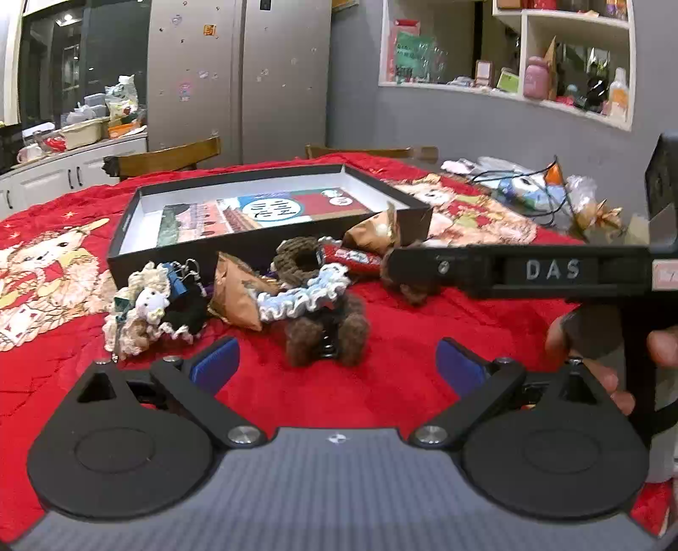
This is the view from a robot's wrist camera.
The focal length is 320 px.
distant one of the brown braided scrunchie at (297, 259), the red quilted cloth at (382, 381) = The brown braided scrunchie
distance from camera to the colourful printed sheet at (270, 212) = 38.3 cm
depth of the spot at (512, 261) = 13.2 cm
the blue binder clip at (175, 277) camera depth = 19.6 cm
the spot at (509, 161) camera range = 89.6 cm
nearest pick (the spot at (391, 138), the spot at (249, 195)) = The spot at (249, 195)
